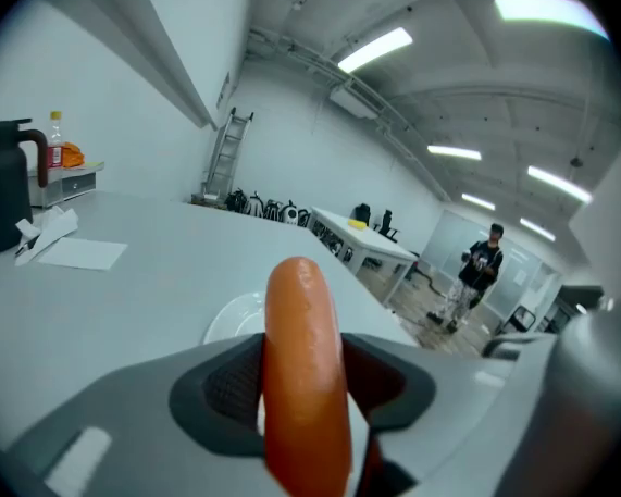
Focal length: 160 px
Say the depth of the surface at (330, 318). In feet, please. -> 0.3
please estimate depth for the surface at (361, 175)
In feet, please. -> 12.9
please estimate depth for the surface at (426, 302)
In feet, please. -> 8.0
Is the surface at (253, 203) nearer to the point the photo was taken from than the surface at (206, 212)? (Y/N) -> N
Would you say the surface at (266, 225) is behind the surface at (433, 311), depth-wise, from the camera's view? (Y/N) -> N
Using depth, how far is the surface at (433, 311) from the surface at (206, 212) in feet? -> 10.1
